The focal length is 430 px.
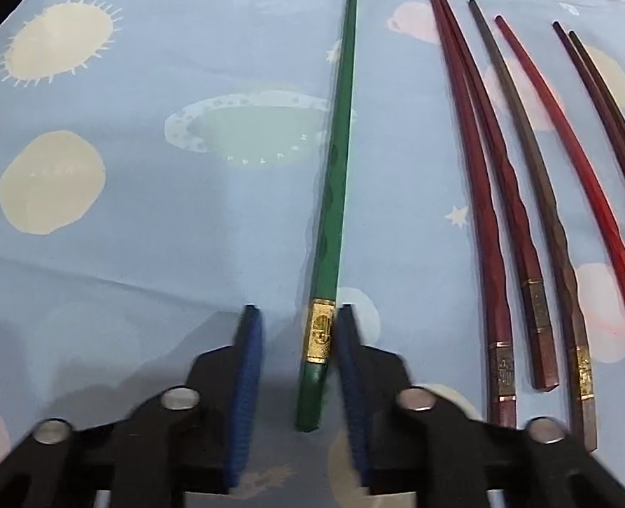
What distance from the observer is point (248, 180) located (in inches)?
5.91

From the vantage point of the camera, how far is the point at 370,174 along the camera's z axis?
156 millimetres

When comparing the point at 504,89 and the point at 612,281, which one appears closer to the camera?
the point at 612,281

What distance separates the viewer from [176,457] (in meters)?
0.068

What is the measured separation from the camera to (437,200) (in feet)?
0.508

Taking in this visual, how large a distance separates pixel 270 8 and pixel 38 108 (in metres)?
0.124

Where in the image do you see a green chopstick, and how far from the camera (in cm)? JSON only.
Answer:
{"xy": [337, 185], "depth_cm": 15.2}

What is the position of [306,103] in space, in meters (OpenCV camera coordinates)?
(-0.002, -0.061, 0.167)

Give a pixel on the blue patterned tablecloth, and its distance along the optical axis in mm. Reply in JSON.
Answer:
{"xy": [129, 142], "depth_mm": 152}

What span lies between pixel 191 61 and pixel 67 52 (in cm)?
6.8

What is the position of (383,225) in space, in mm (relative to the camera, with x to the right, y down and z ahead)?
(25, -10, 148)

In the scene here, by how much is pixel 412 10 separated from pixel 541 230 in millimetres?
137

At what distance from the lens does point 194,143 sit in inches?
6.07

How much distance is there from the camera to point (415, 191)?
155 mm

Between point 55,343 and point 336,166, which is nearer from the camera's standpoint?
point 55,343

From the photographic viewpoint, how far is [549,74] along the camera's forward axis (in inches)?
7.68

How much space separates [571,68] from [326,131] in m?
0.162

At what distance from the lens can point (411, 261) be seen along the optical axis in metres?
0.144
